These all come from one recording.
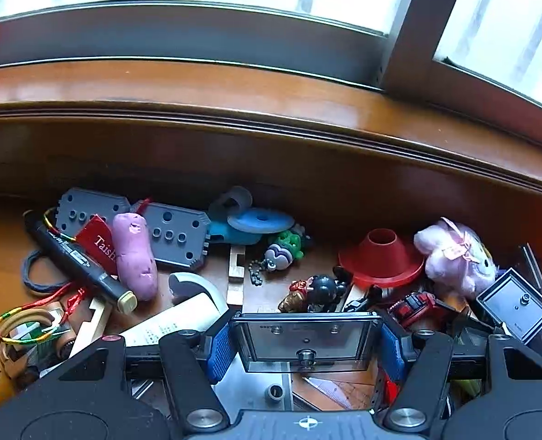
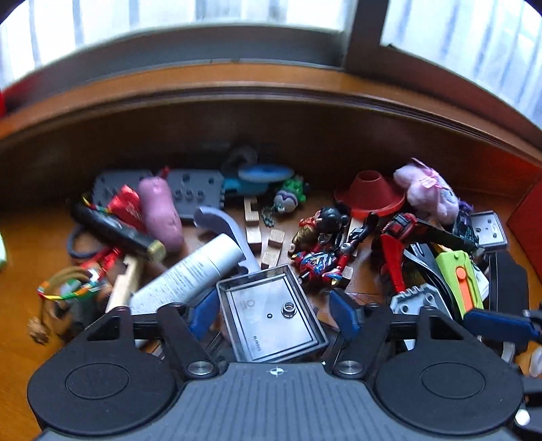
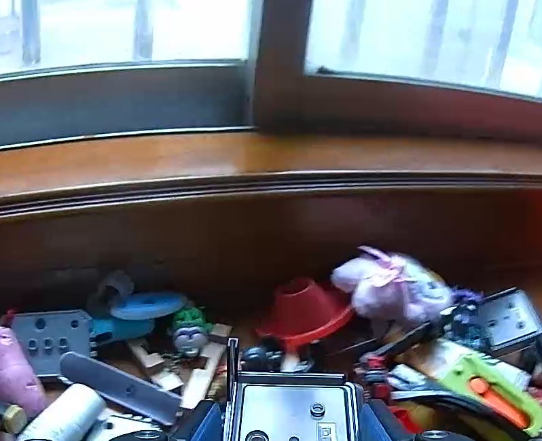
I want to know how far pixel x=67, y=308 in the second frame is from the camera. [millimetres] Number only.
121
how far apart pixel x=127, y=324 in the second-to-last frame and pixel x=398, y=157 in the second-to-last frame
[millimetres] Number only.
276
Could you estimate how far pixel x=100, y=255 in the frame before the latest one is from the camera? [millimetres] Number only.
169
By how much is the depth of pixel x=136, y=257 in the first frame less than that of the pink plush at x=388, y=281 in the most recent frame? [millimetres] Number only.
106
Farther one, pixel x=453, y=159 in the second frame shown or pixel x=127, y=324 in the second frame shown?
pixel x=453, y=159 in the second frame shown
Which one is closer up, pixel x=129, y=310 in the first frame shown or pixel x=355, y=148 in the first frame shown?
pixel x=129, y=310 in the first frame shown
